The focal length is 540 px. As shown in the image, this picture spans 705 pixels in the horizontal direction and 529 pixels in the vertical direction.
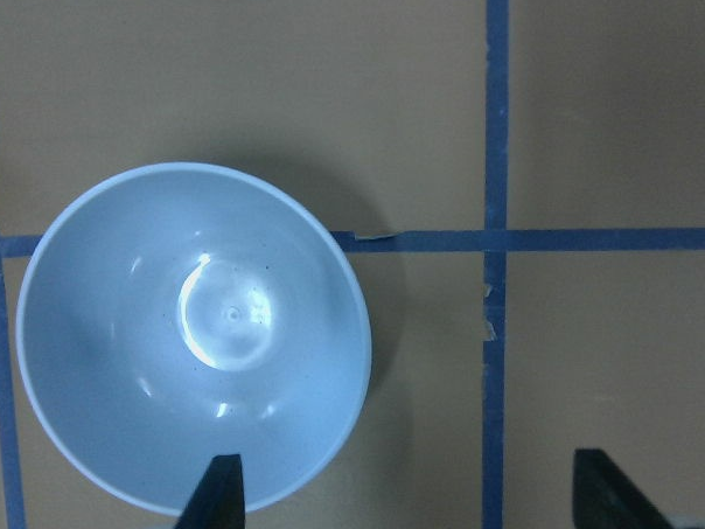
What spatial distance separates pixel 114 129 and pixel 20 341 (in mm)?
103

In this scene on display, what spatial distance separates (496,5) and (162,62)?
15.0 cm

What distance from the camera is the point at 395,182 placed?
0.245m

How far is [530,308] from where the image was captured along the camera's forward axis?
0.808 feet

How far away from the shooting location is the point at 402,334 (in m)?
0.253

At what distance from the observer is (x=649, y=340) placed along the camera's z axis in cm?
24.4

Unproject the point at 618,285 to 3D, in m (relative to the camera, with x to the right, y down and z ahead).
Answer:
(0.120, 0.010, 0.242)

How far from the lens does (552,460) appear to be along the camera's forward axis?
0.253 m

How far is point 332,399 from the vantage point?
0.730 ft

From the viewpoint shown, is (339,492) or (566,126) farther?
(339,492)

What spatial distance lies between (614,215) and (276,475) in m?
0.184

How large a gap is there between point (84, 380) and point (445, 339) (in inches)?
6.25

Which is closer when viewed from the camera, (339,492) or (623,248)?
(623,248)

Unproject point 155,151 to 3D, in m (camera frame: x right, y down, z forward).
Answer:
(-0.091, -0.052, 0.252)

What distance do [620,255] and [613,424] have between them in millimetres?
79

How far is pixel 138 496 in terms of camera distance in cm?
21.6

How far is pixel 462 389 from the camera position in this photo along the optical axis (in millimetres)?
253

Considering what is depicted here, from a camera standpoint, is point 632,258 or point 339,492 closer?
point 632,258

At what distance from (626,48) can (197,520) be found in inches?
9.48

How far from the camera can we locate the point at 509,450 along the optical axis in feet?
0.834

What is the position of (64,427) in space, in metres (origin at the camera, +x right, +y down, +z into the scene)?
(-0.115, 0.065, 0.218)
